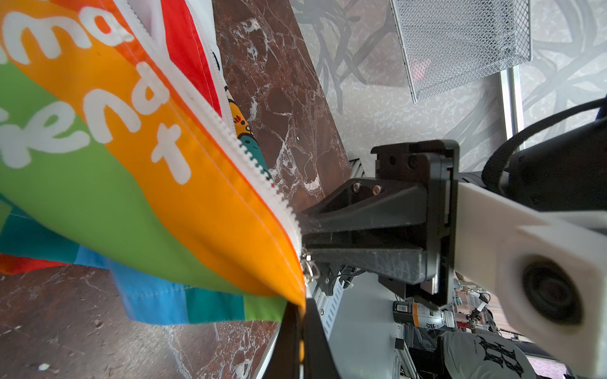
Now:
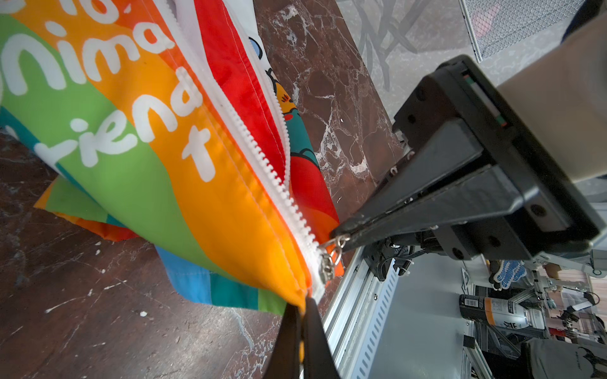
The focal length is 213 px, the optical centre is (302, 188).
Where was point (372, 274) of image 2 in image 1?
[320, 289]
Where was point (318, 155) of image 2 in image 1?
[273, 172]
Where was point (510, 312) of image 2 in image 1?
[431, 314]
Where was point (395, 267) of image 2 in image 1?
[341, 281]
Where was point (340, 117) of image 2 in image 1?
[297, 134]
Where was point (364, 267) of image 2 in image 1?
[313, 284]
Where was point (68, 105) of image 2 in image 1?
out of view
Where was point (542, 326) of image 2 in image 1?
[453, 325]
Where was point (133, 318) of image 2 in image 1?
[28, 374]
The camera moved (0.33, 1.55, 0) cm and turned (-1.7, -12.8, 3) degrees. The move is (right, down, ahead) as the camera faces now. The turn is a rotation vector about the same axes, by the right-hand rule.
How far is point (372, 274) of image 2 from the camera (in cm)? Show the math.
In image 1: (320, 289)
Lens distortion: small, but non-square pixels can throw off triangulation
Estimated depth ≈ 39.1 cm
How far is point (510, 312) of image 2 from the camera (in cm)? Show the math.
In image 1: (431, 314)
Lens distortion: small, but non-square pixels can throw off triangulation
Estimated depth ≈ 54.6 cm
